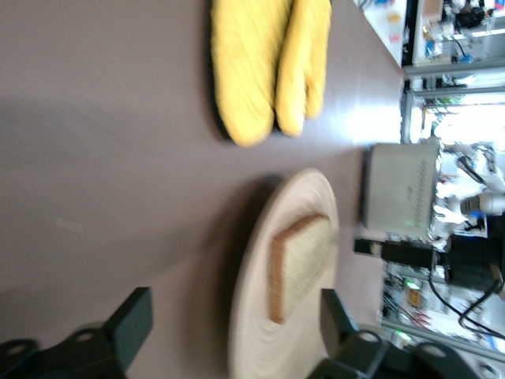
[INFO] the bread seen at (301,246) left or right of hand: right
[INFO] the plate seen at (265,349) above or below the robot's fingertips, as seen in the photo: below
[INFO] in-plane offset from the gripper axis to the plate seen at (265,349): right by 2.3 cm; down by 14.6 cm
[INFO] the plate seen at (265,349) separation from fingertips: 24.5 cm
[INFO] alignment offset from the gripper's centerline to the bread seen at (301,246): right by 6.7 cm; down by 2.3 cm
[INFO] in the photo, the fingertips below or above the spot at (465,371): above
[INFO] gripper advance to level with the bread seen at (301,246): 21.5 cm
